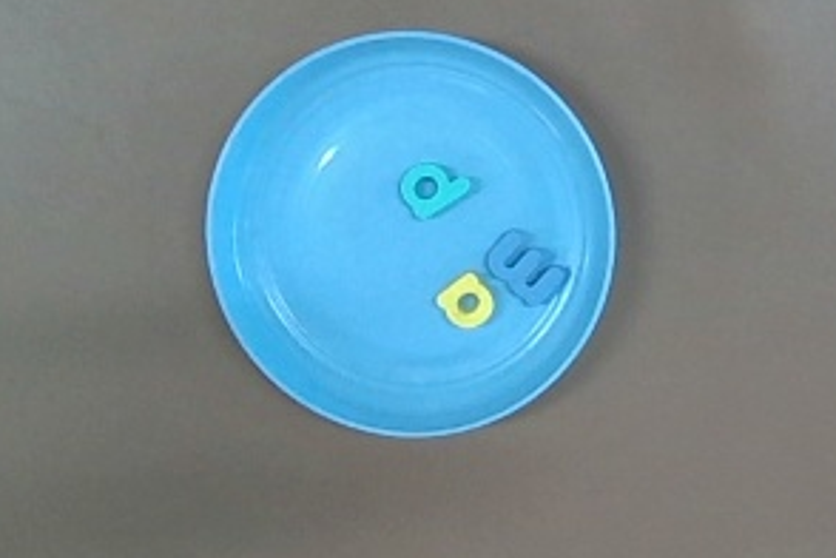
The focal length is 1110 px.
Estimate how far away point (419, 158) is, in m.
0.550
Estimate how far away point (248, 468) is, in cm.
57.9
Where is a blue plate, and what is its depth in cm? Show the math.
Pixel: (288, 303)
Opposite edges: (206, 234), (615, 234)
Apparent span = 615 − 206 = 409 px
Real span ≈ 19.9 cm
Distance from the camera = focal length × real span / apparent span = 1110 × 19.9 / 409 = 54.0 cm
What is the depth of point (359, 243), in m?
0.555
